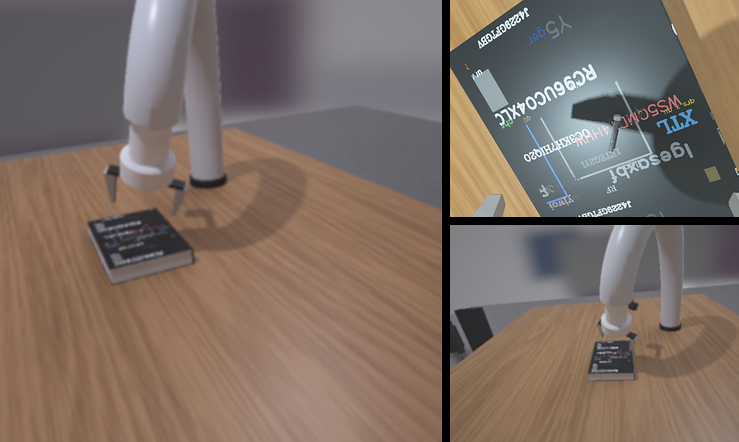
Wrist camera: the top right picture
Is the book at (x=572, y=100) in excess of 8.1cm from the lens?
yes

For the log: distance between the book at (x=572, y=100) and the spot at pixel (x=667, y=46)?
about 6.2cm

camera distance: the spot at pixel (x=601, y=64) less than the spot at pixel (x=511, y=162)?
yes

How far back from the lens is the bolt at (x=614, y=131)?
about 14.7cm

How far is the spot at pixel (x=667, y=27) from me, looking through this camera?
about 12.7cm

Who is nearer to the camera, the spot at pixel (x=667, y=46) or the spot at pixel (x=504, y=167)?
the spot at pixel (x=667, y=46)

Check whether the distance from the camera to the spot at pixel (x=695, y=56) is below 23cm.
yes

